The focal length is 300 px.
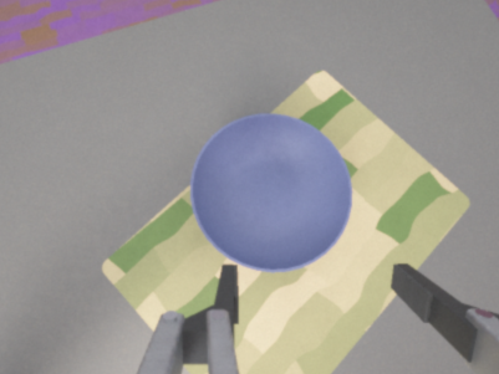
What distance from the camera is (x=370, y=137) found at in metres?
0.411

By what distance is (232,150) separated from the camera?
370mm

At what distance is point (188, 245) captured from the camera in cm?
35.4

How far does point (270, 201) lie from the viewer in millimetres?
372

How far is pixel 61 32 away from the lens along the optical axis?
1238 millimetres

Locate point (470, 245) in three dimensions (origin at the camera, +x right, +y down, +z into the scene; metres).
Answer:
(0.272, 0.073, 0.390)

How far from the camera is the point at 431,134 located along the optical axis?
1.384 feet

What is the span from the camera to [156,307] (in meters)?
0.334

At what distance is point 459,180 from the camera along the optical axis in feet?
1.344

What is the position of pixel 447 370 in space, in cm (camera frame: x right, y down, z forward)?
(22.0, 20.7, 35.2)

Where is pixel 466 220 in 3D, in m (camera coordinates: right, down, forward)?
(0.271, 0.042, 0.397)

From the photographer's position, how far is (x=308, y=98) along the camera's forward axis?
41.6 centimetres
